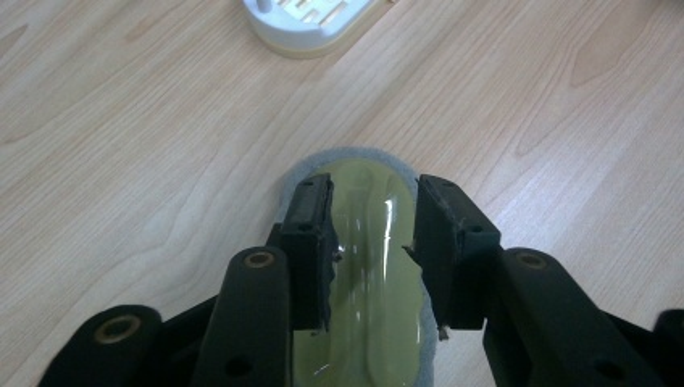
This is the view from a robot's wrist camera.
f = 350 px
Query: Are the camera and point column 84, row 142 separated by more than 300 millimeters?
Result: no
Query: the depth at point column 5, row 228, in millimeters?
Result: 194 millimeters
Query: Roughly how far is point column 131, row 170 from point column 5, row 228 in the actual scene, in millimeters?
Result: 74 millimeters
